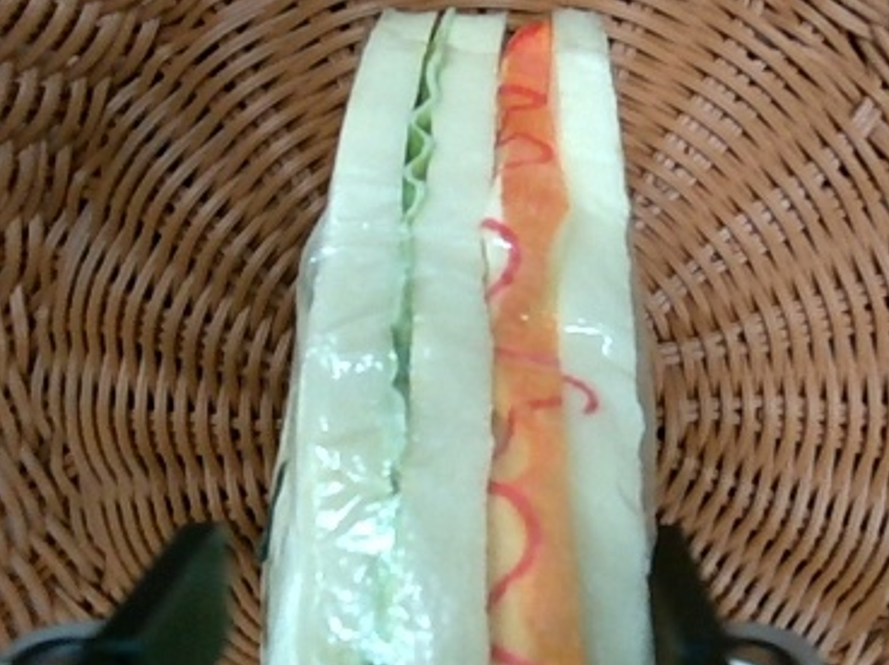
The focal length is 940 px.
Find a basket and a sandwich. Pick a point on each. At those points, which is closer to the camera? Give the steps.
Basket: pixel (887, 150), depth ≈ 20.5 cm
Sandwich: pixel (466, 463), depth ≈ 12.9 cm
Comparison: 12.9 < 20.5
Answer: sandwich
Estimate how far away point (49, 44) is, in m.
0.188
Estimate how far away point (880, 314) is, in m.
0.211
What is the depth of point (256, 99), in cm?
20.5
